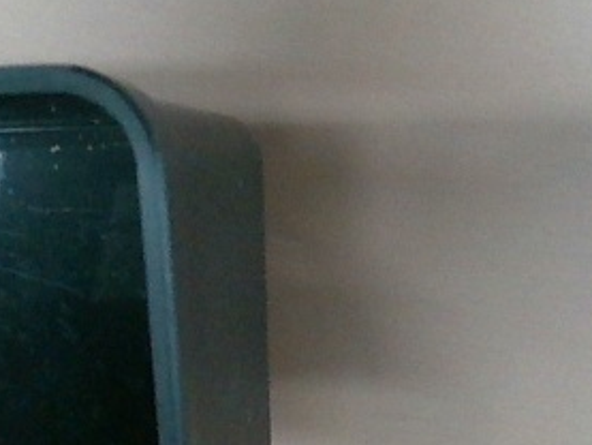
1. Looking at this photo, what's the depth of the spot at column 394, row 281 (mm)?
Close to 262 millimetres.
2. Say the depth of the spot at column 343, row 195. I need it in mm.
About 259 millimetres from the camera.
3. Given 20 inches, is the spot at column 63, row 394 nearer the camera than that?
Yes.
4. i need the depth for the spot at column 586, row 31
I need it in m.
It's about 0.229 metres away.
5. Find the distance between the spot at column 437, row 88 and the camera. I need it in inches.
Approximately 9.6 inches.
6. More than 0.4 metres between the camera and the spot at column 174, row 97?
No.
